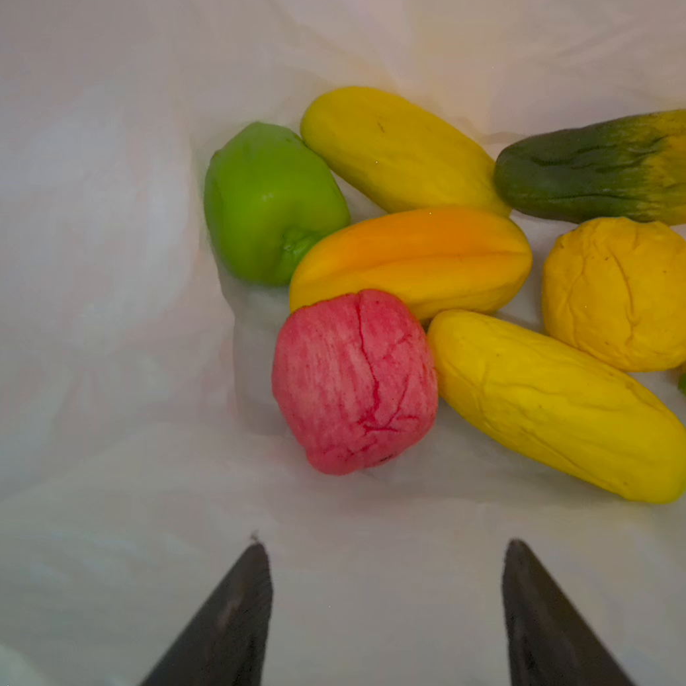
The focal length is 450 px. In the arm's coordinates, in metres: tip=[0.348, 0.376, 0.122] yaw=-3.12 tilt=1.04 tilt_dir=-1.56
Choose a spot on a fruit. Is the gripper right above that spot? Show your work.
Fruit: at (556, 400)
Spot straight below the gripper: (375, 592)
Offset right in the picture ~ 0.072 m
Offset up in the picture ~ 0.060 m
Picture right, in the arm's axes = (cos(yaw), sin(yaw)) = (cos(-3.12), sin(-3.12)) = (-1.000, -0.022)
Picture up, in the arm's axes = (-sin(yaw), cos(yaw)) = (0.022, -1.000)
Move = offset right * picture right + offset up * picture up = 0.072 * (-1.000, -0.022) + 0.060 * (0.022, -1.000) = (-0.071, -0.062) m
Target = tip + move = (0.348, 0.376) + (-0.071, -0.062) = (0.277, 0.314) m
Length of the move = sqrt((-0.071)**2 + (-0.062)**2) = 0.094 m
Lined up (within 0.02 m)? 0.094 >= 0.02, so no
